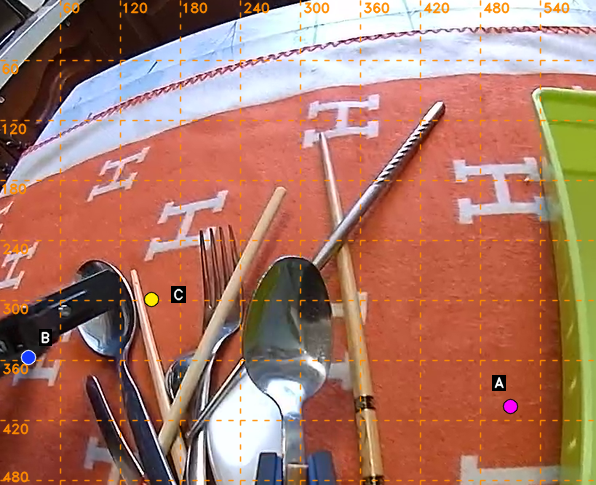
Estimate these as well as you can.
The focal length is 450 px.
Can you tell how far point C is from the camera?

23.1 cm

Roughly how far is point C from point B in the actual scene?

9.6 cm

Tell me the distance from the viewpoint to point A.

14.3 cm

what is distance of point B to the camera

13.8 cm

